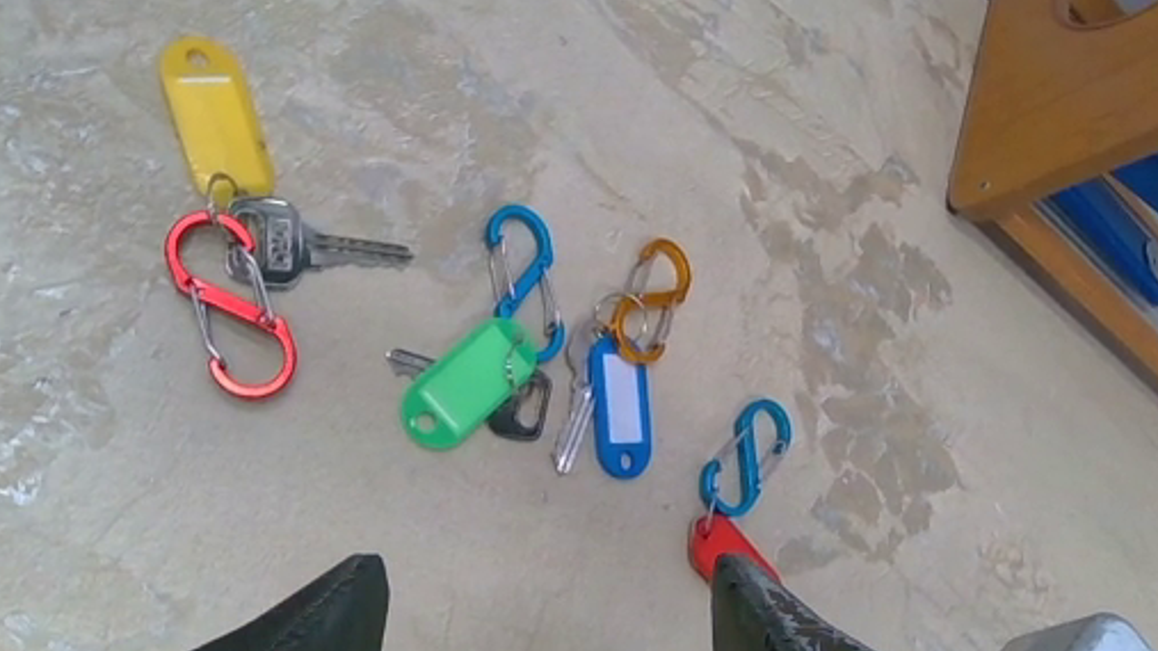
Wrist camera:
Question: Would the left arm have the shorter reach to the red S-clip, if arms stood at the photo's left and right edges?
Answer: yes

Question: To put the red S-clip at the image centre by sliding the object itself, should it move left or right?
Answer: right

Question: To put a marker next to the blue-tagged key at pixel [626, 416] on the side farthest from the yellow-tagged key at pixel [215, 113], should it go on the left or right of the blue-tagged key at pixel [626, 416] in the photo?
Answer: right

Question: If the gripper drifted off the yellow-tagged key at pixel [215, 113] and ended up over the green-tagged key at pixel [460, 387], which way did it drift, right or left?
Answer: right

